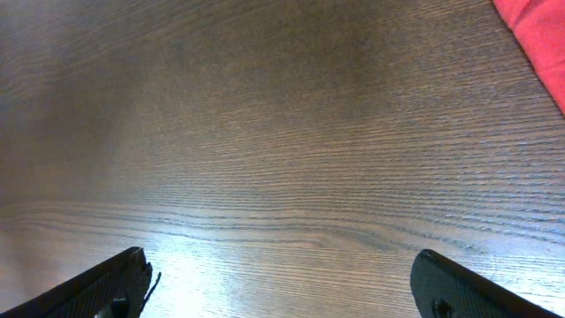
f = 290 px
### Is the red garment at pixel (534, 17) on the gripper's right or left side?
Right.

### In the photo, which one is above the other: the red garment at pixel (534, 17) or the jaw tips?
The red garment at pixel (534, 17).

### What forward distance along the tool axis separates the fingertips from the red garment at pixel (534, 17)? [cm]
Around 7.8 cm.

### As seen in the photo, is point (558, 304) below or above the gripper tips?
Below.

